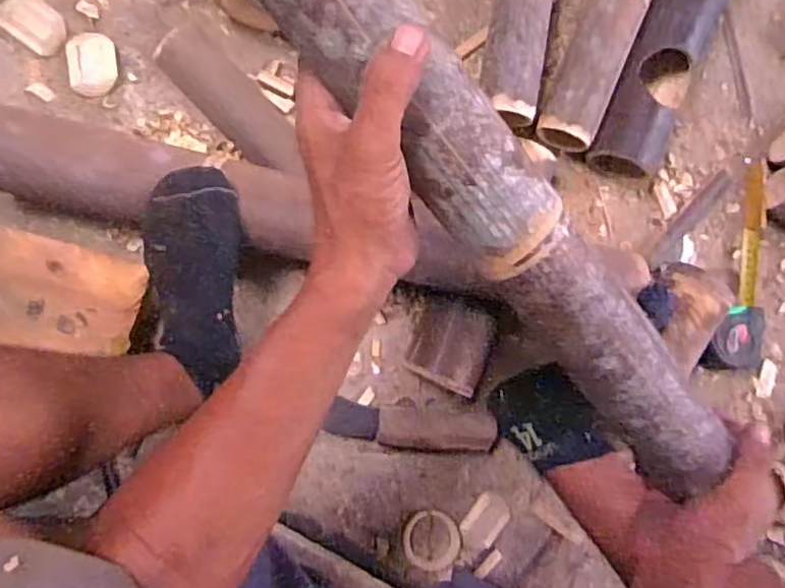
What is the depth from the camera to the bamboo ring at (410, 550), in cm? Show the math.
Edge pixels: (431, 509), (431, 573)
Actual size parallel to the image plane ~ 7.1 cm
Size in the image = 573 - 509 = 64 px
Focal length ~ 650 px
Distance from the camera = focal length * actual size / size in the image = 650 * 7.1 / 64 = 72.1 cm
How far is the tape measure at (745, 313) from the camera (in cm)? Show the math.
Edge pixels: (753, 158), (730, 371)
Actual size parallel to the image plane ~ 26.3 cm
Size in the image = sqrt((753 - 730)**2 + (371 - 158)**2) = 214 px
Distance from the camera = focal length * actual size / size in the image = 650 * 26.3 / 214 = 79.9 cm
